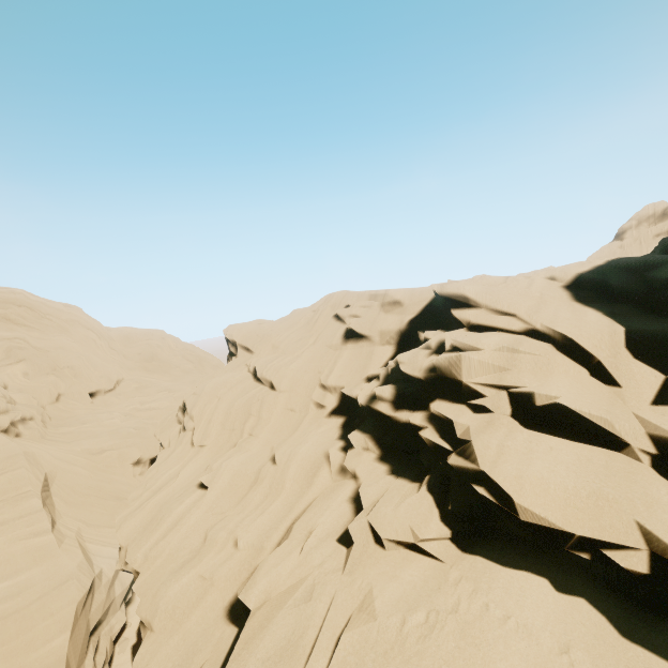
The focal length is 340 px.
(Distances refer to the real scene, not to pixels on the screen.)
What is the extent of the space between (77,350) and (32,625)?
25.7 meters

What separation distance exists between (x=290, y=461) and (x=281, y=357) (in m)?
4.94

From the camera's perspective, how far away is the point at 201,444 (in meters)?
10.6

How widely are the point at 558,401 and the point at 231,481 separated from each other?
7.22 m

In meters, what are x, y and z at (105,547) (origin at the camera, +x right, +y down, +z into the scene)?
(-13.06, 12.26, 19.58)

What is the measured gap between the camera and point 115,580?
18849mm

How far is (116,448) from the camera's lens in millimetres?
26297

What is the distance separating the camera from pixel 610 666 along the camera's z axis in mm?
2897

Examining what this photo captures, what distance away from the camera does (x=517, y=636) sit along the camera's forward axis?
3217 mm

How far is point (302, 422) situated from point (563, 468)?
22.1ft

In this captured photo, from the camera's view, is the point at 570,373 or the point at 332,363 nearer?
the point at 570,373

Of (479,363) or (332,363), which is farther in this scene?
(332,363)

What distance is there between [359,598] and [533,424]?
10.4 feet

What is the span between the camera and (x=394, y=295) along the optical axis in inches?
396

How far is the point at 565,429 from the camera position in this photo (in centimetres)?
454

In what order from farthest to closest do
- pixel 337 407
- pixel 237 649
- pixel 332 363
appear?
pixel 332 363 → pixel 337 407 → pixel 237 649

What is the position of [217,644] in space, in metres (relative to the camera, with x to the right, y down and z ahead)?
(-1.72, 4.63, 5.07)

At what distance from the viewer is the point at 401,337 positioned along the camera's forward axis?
29.6 ft

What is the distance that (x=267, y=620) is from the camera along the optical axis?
4.17m

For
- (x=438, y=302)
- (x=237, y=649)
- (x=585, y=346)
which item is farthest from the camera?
(x=438, y=302)

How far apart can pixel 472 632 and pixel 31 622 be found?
18838 millimetres

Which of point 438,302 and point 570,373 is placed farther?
point 438,302

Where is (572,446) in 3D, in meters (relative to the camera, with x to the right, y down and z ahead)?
(2.89, 1.38, 4.14)
